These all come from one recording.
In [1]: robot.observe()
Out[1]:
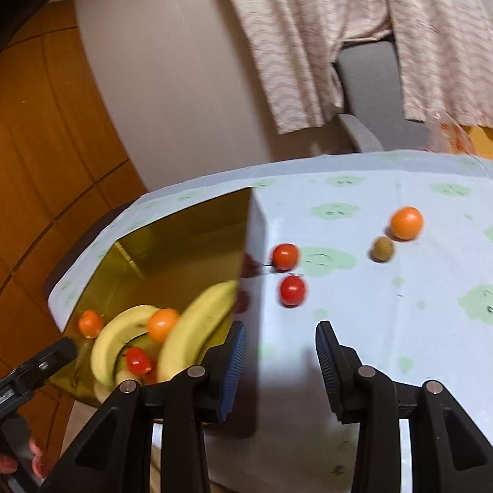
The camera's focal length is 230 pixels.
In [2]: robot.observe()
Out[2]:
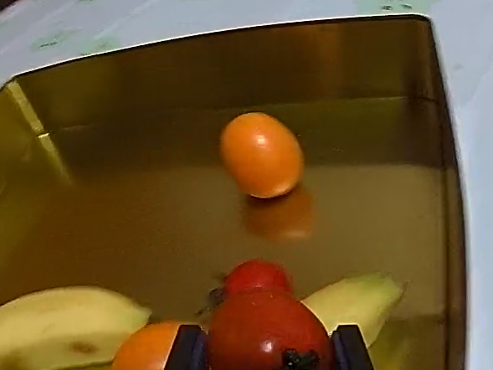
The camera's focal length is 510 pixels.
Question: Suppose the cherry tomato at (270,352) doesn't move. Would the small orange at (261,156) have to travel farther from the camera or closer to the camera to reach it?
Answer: closer

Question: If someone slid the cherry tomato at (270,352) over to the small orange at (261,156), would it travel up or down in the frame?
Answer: up

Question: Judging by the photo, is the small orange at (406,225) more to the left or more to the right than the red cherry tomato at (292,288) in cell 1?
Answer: right

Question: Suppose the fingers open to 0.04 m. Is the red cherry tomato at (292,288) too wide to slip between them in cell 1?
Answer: nope

